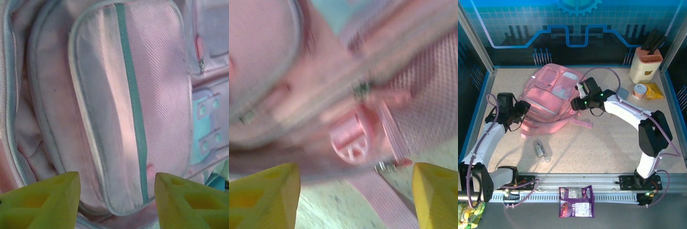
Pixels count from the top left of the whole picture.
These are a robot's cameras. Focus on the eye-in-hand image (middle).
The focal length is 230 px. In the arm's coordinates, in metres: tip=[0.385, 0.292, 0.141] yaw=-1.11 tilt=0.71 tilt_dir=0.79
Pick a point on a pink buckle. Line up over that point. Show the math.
Pink buckle: at (350, 139)
Going straight down, the gripper lands at: (384, 158)
Gap right in the image ≈ -0.023 m
Gap up in the image ≈ 0.014 m
Image right, in the arm's axes = (cos(yaw), sin(yaw)) = (cos(-1.11), sin(-1.11)) = (0.445, -0.896)
Image up, in the arm's axes = (-sin(yaw), cos(yaw)) = (0.896, 0.445)
Move = gap right · image right + gap up · image up = -0.023 · (0.445, -0.896) + 0.014 · (0.896, 0.445) = (0.002, 0.027) m
Target = tip + move = (0.385, 0.292) + (0.002, 0.027) = (0.387, 0.319) m
Distance to move = √(0.002² + 0.027²) = 0.027 m
Lined up before moving (within 0.02 m)? 0.027 ≥ 0.02, so no
